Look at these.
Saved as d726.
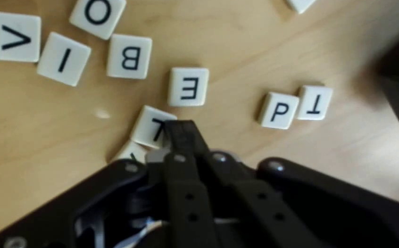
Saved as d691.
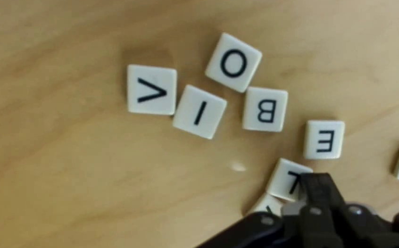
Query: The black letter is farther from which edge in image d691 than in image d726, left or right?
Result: left
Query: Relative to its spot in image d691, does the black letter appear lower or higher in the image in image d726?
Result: higher
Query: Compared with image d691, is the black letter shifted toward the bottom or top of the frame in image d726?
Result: top
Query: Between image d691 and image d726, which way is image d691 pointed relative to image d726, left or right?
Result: left
